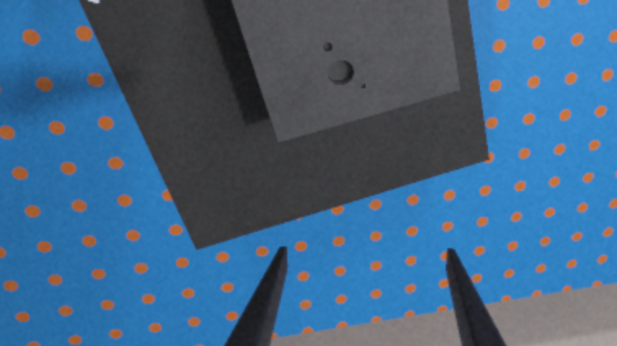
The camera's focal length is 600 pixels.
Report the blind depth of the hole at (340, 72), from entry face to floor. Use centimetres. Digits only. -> 1
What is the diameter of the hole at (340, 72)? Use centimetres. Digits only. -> 2
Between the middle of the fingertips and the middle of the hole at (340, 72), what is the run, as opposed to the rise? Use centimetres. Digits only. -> 6
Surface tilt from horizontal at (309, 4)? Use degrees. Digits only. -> 0
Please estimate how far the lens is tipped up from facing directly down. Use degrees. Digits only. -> 30
